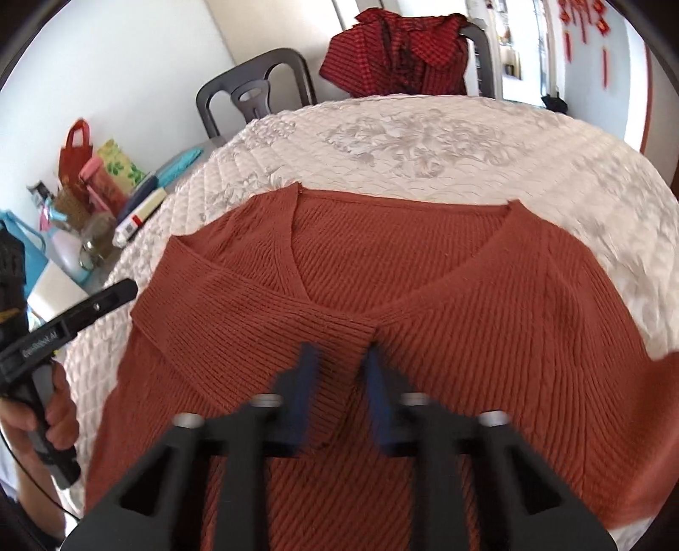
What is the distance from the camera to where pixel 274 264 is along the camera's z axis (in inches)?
6.76

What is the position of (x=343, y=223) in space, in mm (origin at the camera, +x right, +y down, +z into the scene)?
(4, -44, 184)

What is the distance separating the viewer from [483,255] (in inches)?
5.22

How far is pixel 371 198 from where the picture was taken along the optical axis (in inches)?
7.64

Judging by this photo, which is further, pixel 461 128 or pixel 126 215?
pixel 126 215

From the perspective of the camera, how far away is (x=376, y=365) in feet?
0.32

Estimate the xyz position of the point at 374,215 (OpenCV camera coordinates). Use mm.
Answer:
(26, -49, 180)

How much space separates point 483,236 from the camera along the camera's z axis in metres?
0.14

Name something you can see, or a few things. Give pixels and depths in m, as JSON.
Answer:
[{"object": "sleeve cuff", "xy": [344, 335], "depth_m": 0.123}, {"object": "quilted white cloth", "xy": [425, 132], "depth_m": 0.260}, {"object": "rust-orange knitted V-neck sweater", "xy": [425, 271], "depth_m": 0.139}]

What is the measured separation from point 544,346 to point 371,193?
0.570 feet

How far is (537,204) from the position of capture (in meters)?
0.15

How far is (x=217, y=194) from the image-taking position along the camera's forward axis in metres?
0.30

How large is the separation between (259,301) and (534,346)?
151 millimetres

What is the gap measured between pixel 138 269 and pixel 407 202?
31.9 cm

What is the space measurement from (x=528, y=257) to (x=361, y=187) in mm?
151

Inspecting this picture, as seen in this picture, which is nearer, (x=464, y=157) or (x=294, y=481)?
(x=294, y=481)

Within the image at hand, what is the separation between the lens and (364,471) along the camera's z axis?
89mm

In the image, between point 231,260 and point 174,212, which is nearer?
point 231,260
